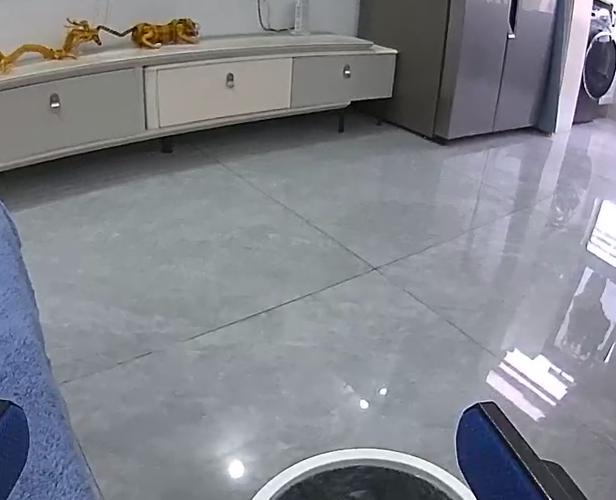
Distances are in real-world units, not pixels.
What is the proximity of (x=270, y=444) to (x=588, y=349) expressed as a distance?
791mm

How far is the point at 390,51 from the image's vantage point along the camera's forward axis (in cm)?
215.8

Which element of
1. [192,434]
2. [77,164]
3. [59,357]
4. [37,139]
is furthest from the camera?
[77,164]

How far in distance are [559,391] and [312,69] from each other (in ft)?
4.992

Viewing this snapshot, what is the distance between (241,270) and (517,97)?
6.302 feet

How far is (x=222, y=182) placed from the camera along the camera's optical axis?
1.646 meters

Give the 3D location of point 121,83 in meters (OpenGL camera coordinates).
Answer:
(-0.596, 0.551, -1.501)

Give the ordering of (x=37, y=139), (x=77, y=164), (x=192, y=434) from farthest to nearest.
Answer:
(x=77, y=164)
(x=37, y=139)
(x=192, y=434)

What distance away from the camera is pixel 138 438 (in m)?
0.754

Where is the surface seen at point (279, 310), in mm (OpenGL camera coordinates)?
(-60, -132, -1093)

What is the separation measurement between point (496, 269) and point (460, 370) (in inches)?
17.67

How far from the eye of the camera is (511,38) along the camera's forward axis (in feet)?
7.025

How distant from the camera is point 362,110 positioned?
2.460 metres

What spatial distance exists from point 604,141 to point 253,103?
2356 mm

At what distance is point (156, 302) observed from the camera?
3.504 feet

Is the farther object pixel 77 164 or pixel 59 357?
pixel 77 164

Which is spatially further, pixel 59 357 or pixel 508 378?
pixel 508 378

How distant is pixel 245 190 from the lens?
160.4 centimetres

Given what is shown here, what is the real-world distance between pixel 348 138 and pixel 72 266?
1.357m

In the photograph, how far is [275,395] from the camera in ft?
2.870

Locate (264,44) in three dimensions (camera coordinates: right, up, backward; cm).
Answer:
(-15.1, 79.1, -181.8)

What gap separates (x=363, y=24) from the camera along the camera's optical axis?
2.304 meters
